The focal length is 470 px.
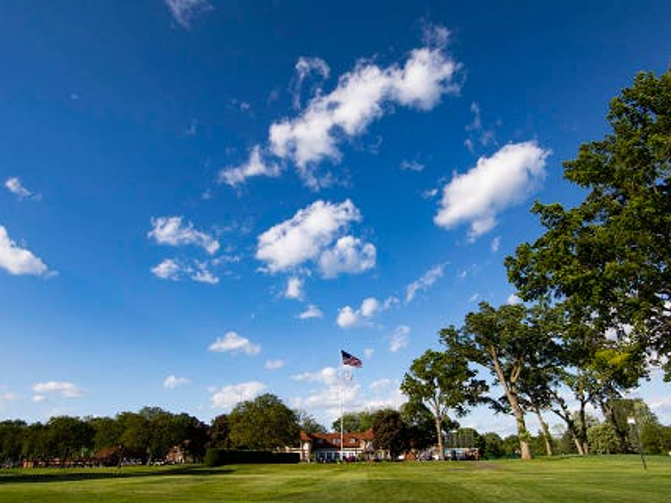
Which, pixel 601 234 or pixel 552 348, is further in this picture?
pixel 552 348

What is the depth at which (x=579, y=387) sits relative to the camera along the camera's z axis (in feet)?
173

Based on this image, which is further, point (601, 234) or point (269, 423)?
point (269, 423)

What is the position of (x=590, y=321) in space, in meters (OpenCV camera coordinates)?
(13.98, 3.83, 25.16)

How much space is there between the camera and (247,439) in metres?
70.1

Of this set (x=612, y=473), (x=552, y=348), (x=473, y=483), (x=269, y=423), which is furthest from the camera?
(x=269, y=423)

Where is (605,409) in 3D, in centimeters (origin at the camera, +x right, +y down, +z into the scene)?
(3519, 2051, 5961)

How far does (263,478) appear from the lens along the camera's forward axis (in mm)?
27922

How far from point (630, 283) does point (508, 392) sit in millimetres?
32389

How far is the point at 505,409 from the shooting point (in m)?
55.6

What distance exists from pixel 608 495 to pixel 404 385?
1999 inches

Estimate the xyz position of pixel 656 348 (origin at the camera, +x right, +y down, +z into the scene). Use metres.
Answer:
(15.99, 4.81, 22.76)

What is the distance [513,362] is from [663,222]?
116 feet

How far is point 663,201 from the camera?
21.8 m

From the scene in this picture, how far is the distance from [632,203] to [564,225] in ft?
14.4

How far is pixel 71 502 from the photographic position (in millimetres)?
15030

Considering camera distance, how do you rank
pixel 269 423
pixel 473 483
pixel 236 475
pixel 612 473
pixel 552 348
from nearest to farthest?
pixel 473 483
pixel 612 473
pixel 236 475
pixel 552 348
pixel 269 423

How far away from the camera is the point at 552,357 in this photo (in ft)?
173

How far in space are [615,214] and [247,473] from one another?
29968mm

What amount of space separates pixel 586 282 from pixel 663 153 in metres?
6.85

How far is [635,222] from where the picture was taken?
21.0 metres

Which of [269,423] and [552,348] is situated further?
[269,423]

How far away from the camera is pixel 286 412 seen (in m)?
72.9
